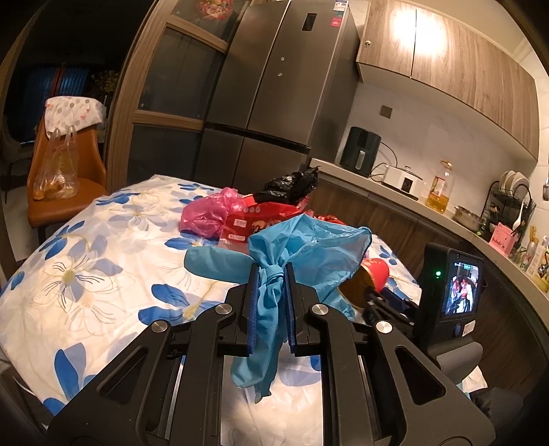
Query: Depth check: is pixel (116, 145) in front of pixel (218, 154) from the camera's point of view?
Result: Yes.
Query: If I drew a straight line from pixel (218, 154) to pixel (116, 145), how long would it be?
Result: About 61.2 cm, straight-line.
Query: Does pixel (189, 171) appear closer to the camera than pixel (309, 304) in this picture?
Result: No.
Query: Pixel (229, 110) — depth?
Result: Roughly 109.4 cm.
